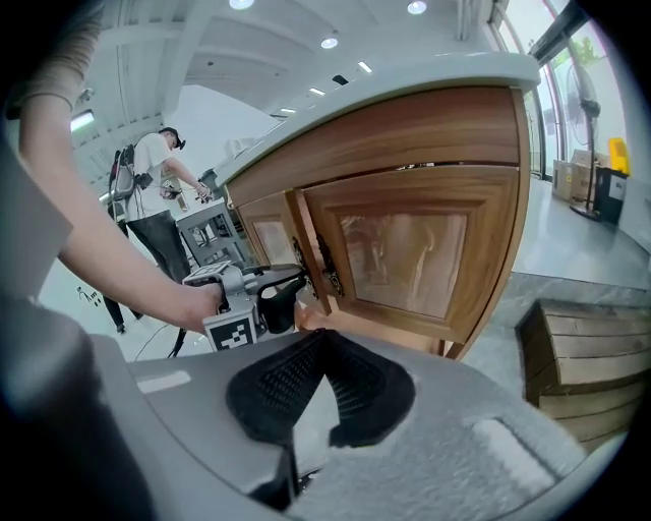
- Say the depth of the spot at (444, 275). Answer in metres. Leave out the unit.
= 0.179
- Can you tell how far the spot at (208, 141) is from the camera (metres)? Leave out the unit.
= 2.250
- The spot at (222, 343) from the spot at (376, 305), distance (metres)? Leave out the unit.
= 0.259
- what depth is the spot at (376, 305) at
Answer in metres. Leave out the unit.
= 0.284
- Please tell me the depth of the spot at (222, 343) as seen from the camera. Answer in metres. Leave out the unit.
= 0.133
